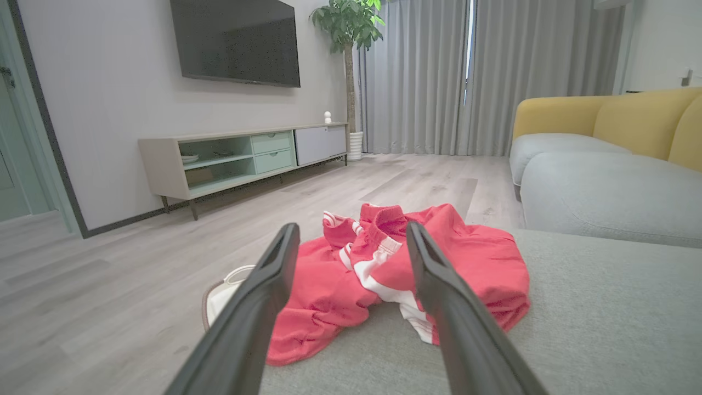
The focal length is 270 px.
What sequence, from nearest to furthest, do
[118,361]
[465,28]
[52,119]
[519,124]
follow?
[118,361], [52,119], [519,124], [465,28]

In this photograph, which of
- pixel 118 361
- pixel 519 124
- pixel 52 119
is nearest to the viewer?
pixel 118 361

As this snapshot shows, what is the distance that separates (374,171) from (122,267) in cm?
221.0

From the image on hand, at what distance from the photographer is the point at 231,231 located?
148.2cm

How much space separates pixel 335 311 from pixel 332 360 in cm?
4.3

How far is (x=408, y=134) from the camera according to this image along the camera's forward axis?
12.629 feet

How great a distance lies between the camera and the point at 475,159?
3.204m

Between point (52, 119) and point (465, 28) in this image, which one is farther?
point (465, 28)

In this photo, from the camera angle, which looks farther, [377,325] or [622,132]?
[622,132]

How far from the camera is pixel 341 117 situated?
3604 mm

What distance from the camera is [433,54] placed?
3.410 metres

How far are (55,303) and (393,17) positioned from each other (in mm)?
4205

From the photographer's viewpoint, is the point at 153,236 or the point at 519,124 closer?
the point at 153,236

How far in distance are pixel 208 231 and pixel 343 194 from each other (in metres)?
0.976

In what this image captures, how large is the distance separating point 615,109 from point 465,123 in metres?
1.750

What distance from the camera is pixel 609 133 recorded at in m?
1.864

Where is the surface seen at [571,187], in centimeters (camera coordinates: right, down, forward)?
(66.0, -6.6, 78.5)

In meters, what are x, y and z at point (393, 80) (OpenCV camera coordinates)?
(0.594, -1.801, 3.733)

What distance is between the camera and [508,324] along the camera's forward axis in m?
0.253

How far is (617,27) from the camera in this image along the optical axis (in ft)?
8.403

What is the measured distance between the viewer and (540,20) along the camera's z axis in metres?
2.829

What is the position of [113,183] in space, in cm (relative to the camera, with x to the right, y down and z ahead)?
(-141.5, -15.5, 154.8)

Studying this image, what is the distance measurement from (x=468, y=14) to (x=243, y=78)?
9.122ft
